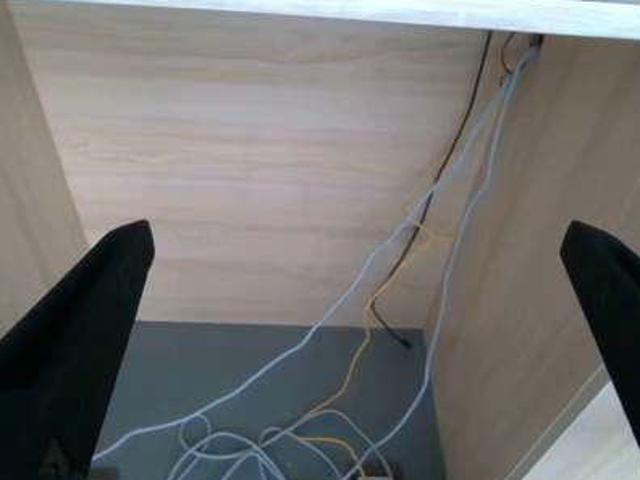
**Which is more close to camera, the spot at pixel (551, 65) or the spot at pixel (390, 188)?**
The spot at pixel (551, 65).

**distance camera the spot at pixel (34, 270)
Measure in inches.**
33.9 inches.

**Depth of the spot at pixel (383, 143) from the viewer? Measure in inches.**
36.4 inches.

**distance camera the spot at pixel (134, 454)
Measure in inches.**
41.1 inches.

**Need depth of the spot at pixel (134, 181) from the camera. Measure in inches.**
38.3 inches.

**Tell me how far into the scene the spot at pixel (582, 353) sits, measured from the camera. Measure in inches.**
24.3 inches.

